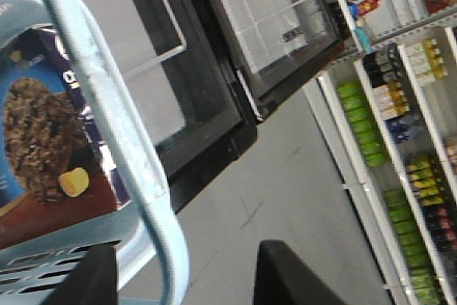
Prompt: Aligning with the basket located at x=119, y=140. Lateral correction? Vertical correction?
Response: left by 2.3 centimetres; up by 1.0 centimetres

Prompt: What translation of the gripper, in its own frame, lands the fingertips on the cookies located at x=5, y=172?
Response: left by 11.8 centimetres; down by 6.8 centimetres; forward by 21.0 centimetres

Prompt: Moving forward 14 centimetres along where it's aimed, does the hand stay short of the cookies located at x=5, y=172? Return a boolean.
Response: true

